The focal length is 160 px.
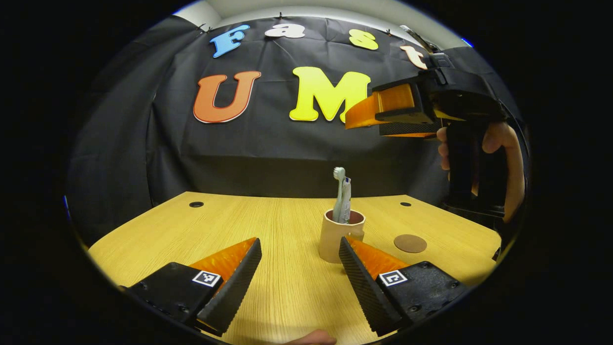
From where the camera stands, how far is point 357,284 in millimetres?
79

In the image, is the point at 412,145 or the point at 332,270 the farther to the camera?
the point at 412,145

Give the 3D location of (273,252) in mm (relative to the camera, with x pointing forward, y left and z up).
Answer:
(241, 58, -160)

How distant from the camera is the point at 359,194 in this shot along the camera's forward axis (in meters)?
0.626

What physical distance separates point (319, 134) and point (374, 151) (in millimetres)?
245

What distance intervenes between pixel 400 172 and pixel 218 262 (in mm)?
761

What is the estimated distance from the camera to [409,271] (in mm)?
61

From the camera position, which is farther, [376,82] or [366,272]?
[376,82]

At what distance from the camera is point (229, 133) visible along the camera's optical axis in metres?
0.520

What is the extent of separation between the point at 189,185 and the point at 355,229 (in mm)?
637

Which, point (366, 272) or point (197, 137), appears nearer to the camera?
point (366, 272)

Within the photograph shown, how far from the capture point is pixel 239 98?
51.7cm

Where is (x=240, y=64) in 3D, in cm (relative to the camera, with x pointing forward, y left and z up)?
(50.7, 29.3, 55.7)

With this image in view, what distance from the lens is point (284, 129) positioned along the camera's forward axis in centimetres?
55.7

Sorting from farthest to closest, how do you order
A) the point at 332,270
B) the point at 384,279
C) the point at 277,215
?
the point at 277,215 → the point at 332,270 → the point at 384,279

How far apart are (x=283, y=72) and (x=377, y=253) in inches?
28.67

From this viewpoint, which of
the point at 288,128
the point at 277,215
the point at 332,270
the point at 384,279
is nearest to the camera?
the point at 384,279

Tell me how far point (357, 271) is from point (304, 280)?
0.459 ft

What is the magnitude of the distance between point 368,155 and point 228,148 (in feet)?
1.793

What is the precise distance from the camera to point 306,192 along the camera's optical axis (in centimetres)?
59.8

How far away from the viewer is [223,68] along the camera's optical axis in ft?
1.606

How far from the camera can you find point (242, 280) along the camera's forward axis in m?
0.076

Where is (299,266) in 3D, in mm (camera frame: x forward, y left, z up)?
(208, 10, -169)
